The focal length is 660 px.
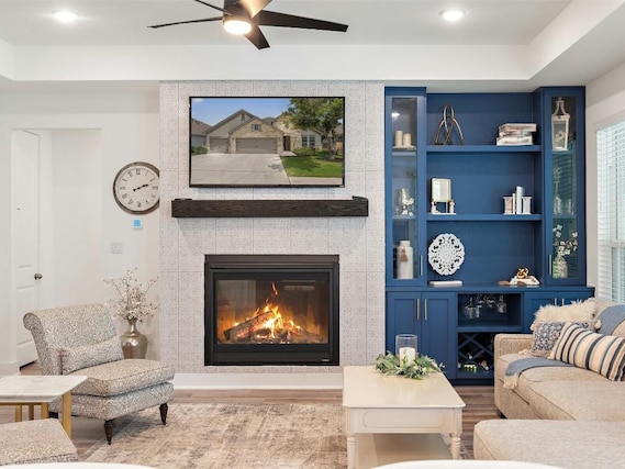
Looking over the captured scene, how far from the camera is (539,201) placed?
564 centimetres

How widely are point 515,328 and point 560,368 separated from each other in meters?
1.55

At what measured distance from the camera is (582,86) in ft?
18.1

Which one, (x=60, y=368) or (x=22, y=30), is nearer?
(x=60, y=368)

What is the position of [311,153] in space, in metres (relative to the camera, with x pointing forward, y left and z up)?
(5.36, 0.01, 0.66)

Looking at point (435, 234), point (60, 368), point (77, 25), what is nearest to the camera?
point (60, 368)

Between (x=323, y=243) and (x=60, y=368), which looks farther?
(x=323, y=243)

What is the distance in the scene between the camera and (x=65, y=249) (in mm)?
6866

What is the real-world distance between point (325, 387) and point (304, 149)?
194 cm

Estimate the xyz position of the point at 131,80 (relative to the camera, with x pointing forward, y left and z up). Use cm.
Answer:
(534, 147, 125)

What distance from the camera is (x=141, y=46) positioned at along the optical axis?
5303mm

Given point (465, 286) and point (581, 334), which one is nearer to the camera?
point (581, 334)

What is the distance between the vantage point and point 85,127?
19.1ft

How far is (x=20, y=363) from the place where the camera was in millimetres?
6230

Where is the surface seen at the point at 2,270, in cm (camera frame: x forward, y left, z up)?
(587, 276, -32)

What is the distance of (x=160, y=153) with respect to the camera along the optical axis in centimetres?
540

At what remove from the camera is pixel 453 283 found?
18.3 feet

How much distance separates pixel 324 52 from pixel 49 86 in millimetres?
2309

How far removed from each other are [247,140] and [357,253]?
1.29 m

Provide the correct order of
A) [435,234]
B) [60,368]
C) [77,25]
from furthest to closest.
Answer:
[435,234] > [77,25] > [60,368]

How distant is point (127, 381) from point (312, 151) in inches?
93.3

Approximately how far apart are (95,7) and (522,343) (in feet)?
12.2

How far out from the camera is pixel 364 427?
3.21 m
